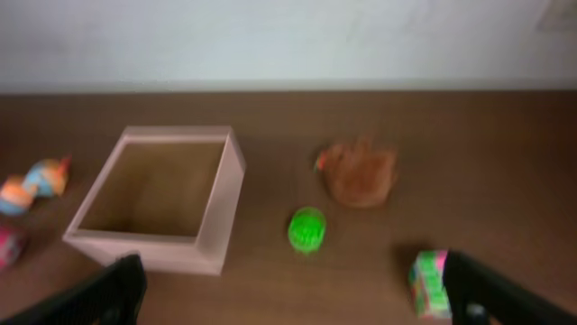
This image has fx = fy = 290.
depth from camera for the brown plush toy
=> 43.0 cm
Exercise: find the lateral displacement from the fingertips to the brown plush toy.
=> Right by 10.3 cm
